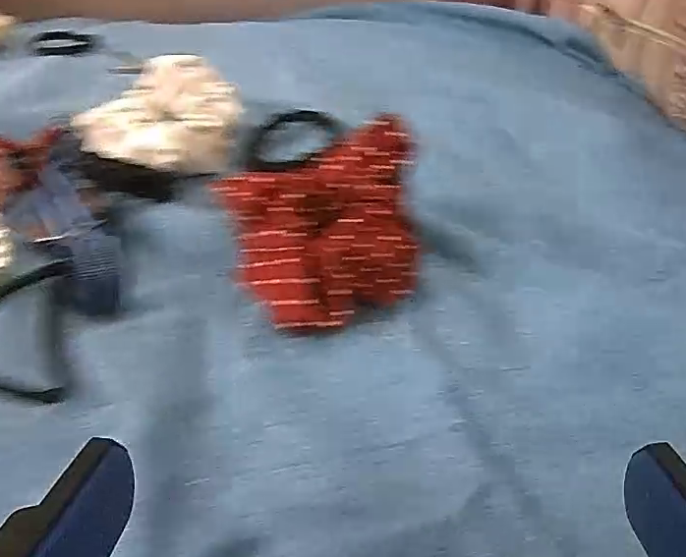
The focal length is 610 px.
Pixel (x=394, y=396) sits 20.0 cm from the camera.
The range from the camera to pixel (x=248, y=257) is 22.7 cm.
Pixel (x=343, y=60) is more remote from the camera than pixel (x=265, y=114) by 10.1 cm.
